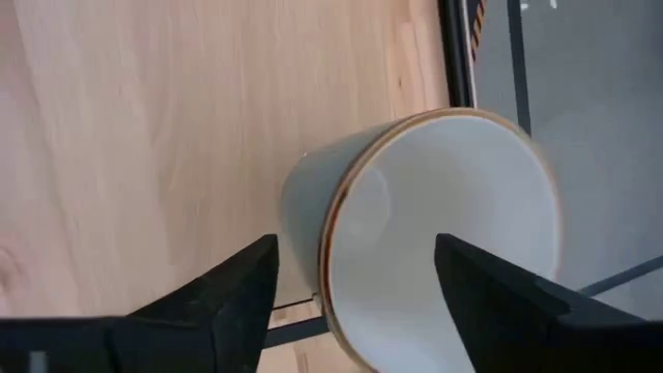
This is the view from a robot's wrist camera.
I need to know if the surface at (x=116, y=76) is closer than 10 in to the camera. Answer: Yep.
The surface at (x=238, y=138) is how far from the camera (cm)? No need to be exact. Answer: 20 cm or so.
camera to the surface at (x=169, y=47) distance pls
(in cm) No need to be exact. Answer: The camera is 18 cm from the surface at (x=169, y=47).
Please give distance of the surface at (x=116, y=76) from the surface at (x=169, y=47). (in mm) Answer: Around 32 mm, point to point.
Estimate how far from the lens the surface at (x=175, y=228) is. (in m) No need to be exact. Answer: Its depth is about 0.19 m.
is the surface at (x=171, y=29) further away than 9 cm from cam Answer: Yep.
